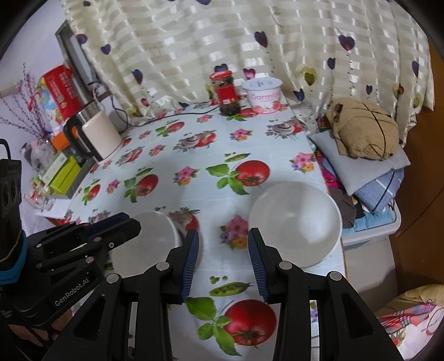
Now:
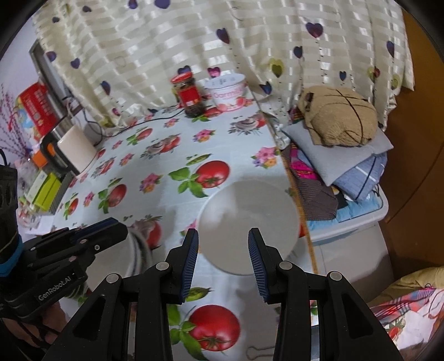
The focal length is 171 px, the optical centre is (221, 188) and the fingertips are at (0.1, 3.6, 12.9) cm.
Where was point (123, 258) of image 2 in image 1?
[158, 249]
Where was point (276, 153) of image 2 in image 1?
[313, 159]
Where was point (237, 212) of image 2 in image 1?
[277, 212]
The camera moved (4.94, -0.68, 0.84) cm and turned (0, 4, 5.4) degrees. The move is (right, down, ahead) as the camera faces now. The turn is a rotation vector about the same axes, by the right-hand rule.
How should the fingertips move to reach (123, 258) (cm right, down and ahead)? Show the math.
Match in image 1: (158, 249)
Lens distortion: too large to triangulate
Depth ~ 17.3 cm
Right of the camera ~ -12.1 cm
Down from the camera ~ 8.6 cm
From the fingertips = (right, down, depth) - fingertips = (-12.1, 8.6, 17.3) - (0.1, 3.6, 12.9) = (-12.2, 5.0, 4.4) cm
Between the fingers? no
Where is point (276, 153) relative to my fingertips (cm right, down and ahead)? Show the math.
Match in image 1: (313, 159)
Lens distortion: too large to triangulate
Depth ~ 28.8 cm
Right of the camera ~ 9.8 cm
Down from the camera ~ -6.3 cm
From the fingertips = (right, down, depth) - fingertips = (9.8, -6.3, 28.8) - (0.1, 3.6, 12.9) = (9.7, -9.9, 15.9) cm
Between the fingers? no
